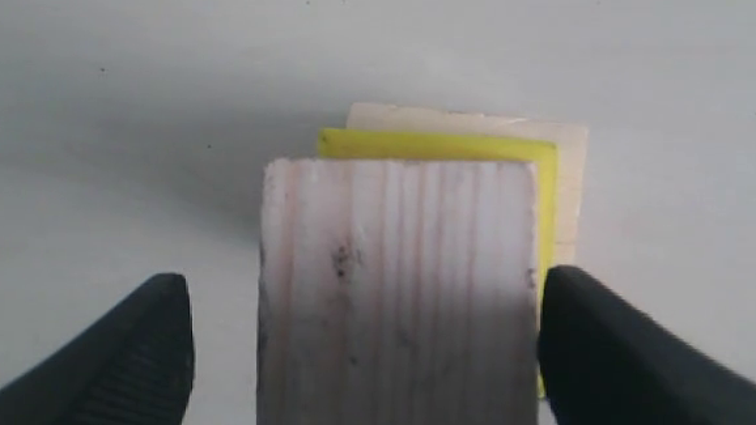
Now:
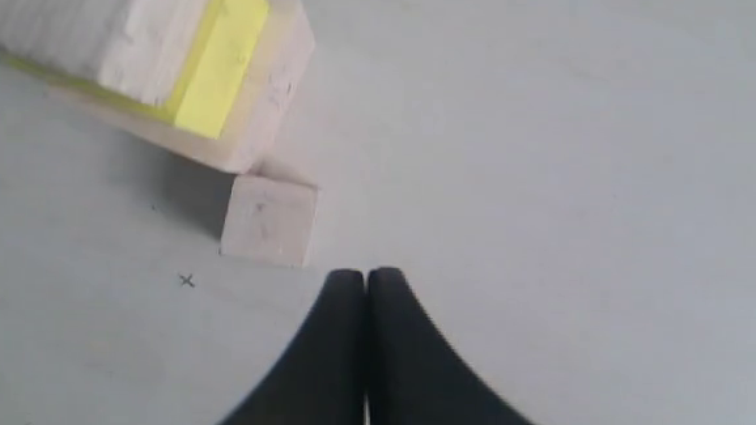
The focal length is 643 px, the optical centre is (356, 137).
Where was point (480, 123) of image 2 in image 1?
out of view
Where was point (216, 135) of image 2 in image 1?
hidden
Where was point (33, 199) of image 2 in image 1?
hidden
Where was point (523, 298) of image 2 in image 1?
out of view
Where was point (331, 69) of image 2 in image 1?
[604, 153]
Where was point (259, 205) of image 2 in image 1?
hidden
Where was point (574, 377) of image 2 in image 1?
out of view
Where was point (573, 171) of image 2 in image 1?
out of view
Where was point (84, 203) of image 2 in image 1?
hidden
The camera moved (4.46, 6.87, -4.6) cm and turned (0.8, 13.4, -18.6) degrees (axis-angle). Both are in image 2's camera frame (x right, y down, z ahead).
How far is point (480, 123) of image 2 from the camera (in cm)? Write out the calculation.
Same point in image 1: out of view, so can't triangulate
Depth by eye ≈ 33.2 cm
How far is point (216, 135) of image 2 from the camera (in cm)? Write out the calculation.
Same point in image 1: hidden, so can't triangulate
Depth by eye ≈ 25.3 cm
